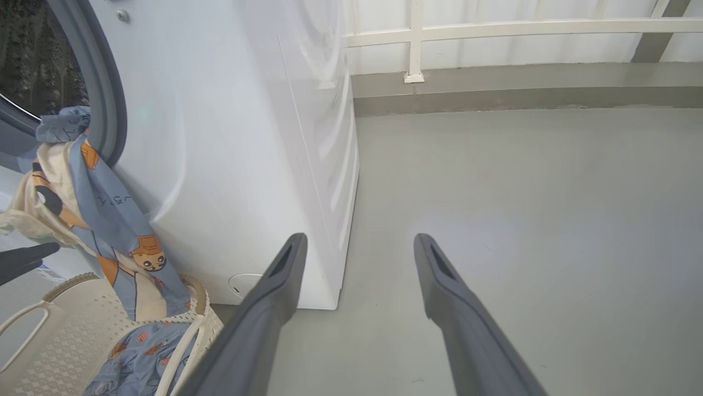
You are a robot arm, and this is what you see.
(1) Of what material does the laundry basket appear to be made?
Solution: The basket appears to be made of plastic.
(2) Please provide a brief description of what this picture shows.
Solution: A two-fingered gripper is positioned in front of a white front-loading laundry machine, with patterned fabric hanging from its round opening into a basket on a grey floor.
(3) Give me the depth of the white railing at pixel (417,39). (in metres) Return JSON.
Solution: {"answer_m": 0.826}
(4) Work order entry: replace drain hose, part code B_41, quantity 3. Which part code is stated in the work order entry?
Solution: The stated part code is B_41.
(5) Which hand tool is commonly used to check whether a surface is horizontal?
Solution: A spirit level.
